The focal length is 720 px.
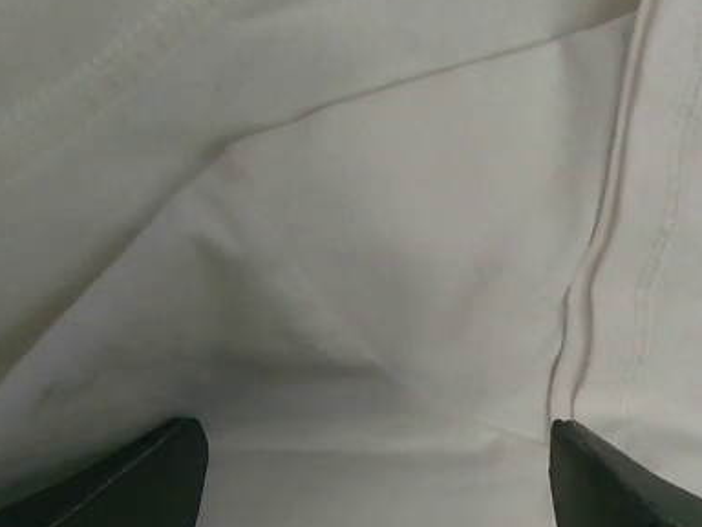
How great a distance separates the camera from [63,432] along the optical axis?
0.453 feet

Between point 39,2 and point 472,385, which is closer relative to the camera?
point 39,2

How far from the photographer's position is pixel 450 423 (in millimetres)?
185

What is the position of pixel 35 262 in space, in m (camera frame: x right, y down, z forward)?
(-0.056, 0.000, 0.132)

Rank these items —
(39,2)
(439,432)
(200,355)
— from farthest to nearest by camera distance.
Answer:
(439,432)
(200,355)
(39,2)

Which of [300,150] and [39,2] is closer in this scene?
[39,2]

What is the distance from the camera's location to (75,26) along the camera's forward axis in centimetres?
12.7

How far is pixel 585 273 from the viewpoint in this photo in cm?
19.4

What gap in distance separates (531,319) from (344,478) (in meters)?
0.065

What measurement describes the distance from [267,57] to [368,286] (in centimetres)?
5.4

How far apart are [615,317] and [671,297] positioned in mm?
21

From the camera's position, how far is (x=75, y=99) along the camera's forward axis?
5.10 inches

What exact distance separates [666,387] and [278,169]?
0.470 feet

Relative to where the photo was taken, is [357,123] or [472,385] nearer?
[357,123]

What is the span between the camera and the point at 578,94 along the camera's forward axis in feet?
0.609

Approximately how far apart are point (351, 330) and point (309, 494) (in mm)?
43

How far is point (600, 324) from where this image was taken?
7.86 inches

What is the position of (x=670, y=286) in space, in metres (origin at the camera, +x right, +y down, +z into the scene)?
(0.096, 0.007, 0.206)

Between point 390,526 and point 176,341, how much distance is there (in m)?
0.081

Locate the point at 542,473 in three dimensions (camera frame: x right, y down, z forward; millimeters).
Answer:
(57, 62, 204)

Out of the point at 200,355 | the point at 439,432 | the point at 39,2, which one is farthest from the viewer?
the point at 439,432

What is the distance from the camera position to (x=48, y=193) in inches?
5.14

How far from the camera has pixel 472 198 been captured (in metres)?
0.176
